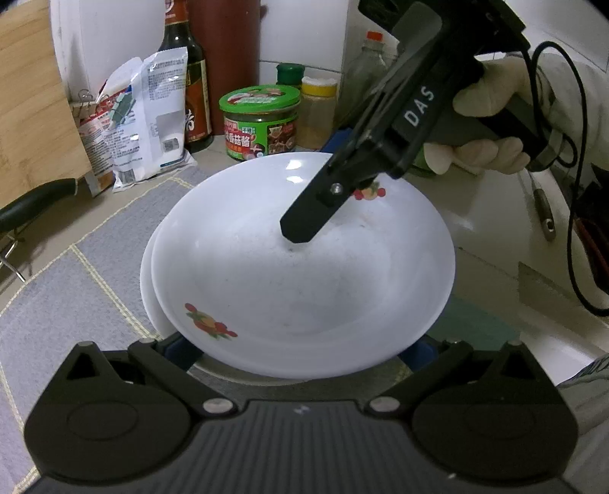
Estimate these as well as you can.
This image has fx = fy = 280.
**Question:** Calculate the distance from the point at column 449, row 321 to the point at column 155, row 32.
A) 274 mm
B) 144 mm
C) 520 mm
**Answer:** C)

**Question:** What's the range from the camera to the point at column 449, row 321?
A) 202 mm
B) 367 mm
C) 111 mm
D) 61 mm
**Answer:** A)

**Question:** Which has the larger distance to the camera, the point at column 415, row 96 or the point at column 90, row 273?
A) the point at column 415, row 96
B) the point at column 90, row 273
**Answer:** B)

**Question:** Which is nearer to us in this shot, the point at column 279, row 138 or the point at column 271, row 194?
A) the point at column 279, row 138
B) the point at column 271, row 194
**Answer:** B)

**Question:** Tell me the distance from the viewpoint to the point at column 155, row 32.
A) 282 mm
B) 182 mm
**Answer:** A)

**Question:** What is the distance between the camera and the point at column 182, row 220?
A) 163 mm
B) 301 mm
C) 47 mm
D) 88 mm
**Answer:** A)

**Question:** What is the distance between the point at column 90, row 273 and the point at column 279, row 138, measured point to point?
A) 258 mm
B) 379 mm
**Answer:** A)

